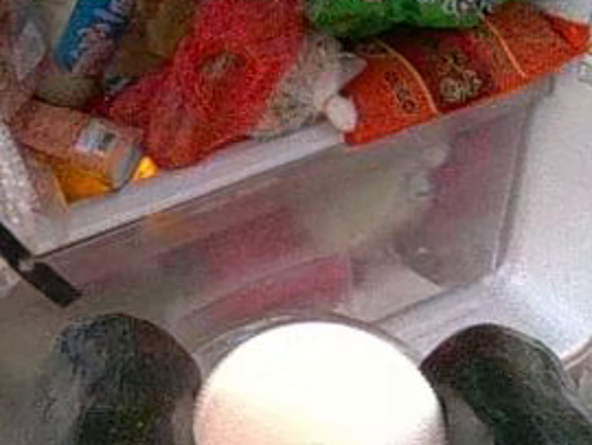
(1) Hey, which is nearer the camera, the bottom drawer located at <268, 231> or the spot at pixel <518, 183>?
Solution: the bottom drawer located at <268, 231>
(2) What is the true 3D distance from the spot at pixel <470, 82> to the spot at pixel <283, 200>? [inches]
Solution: 6 in
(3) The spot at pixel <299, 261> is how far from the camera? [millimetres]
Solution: 683 mm
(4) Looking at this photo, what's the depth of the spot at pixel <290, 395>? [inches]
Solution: 4 in
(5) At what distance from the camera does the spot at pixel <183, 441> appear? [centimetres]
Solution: 8 cm
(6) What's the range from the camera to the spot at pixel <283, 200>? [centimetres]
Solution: 63 cm
